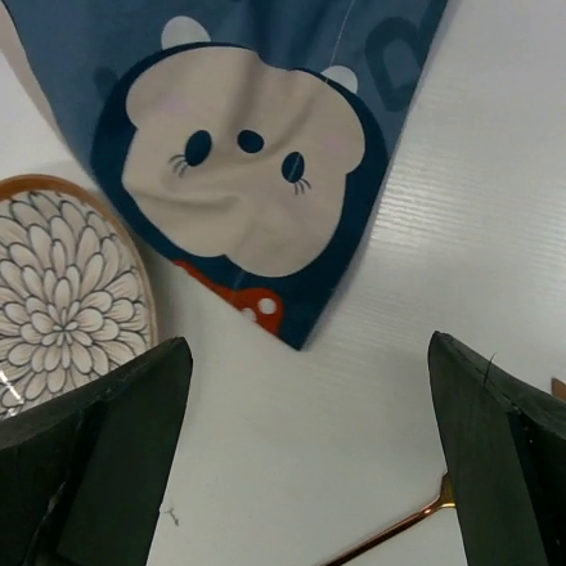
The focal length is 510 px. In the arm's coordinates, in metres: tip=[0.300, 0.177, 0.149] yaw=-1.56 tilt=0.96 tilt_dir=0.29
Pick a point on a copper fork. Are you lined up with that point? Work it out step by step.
Copper fork: at (382, 535)
Where the gripper would land if it went straight down: (407, 323)
Error right in the picture ≈ -0.017 m
Error up in the picture ≈ -0.116 m
Picture right, in the arm's axes = (cos(yaw), sin(yaw)) = (cos(-1.56), sin(-1.56)) = (0.011, -1.000)
Picture up, in the arm's axes = (-sin(yaw), cos(yaw)) = (1.000, 0.011)
Move = error right × picture right + error up × picture up = -0.017 × (0.011, -1.000) + (-0.116) × (1.000, 0.011) = (-0.116, 0.016) m
Target = tip + move = (0.300, 0.177) + (-0.116, 0.016) = (0.184, 0.193) m
Distance to move = √((-0.116)² + 0.016²) = 0.117 m
Lined up (within 0.02 m)? 0.117 ≥ 0.02, so no
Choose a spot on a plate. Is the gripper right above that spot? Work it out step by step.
Plate: at (39, 306)
Where the gripper would land if it went straight down: (407, 323)
Error right in the picture ≈ -0.262 m
Error up in the picture ≈ 0.011 m
Picture right, in the arm's axes = (cos(yaw), sin(yaw)) = (cos(-1.56), sin(-1.56)) = (0.011, -1.000)
Picture up, in the arm's axes = (-sin(yaw), cos(yaw)) = (1.000, 0.011)
Move = error right × picture right + error up × picture up = -0.262 × (0.011, -1.000) + 0.011 × (1.000, 0.011) = (0.008, 0.262) m
Target = tip + move = (0.300, 0.177) + (0.008, 0.262) = (0.308, 0.439) m
Distance to move = √(0.008² + 0.262²) = 0.262 m
Lined up (within 0.02 m)? 0.262 ≥ 0.02, so no
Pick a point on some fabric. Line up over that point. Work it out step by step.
Fabric: at (230, 103)
Where the gripper would land if it went straight down: (407, 323)
Error right in the picture ≈ -0.098 m
Error up in the picture ≈ 0.128 m
Picture right, in the arm's axes = (cos(yaw), sin(yaw)) = (cos(-1.56), sin(-1.56)) = (0.011, -1.000)
Picture up, in the arm's axes = (-sin(yaw), cos(yaw)) = (1.000, 0.011)
Move = error right × picture right + error up × picture up = -0.098 × (0.011, -1.000) + 0.128 × (1.000, 0.011) = (0.127, 0.099) m
Target = tip + move = (0.300, 0.177) + (0.127, 0.099) = (0.427, 0.276) m
Distance to move = √(0.127² + 0.099²) = 0.161 m
Lined up before the move (within 0.02 m)? 0.161 ≥ 0.02, so no
